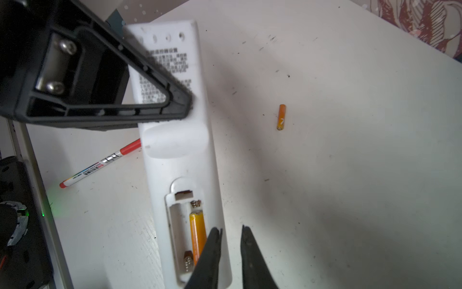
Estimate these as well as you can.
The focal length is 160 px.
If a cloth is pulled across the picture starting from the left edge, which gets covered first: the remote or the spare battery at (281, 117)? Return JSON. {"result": "the remote"}
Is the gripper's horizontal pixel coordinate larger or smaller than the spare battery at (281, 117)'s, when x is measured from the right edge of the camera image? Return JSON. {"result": "larger"}
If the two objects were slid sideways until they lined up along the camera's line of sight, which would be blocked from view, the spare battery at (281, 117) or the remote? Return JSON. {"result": "the spare battery"}
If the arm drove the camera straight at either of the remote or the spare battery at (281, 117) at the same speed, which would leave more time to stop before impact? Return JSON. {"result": "the spare battery"}
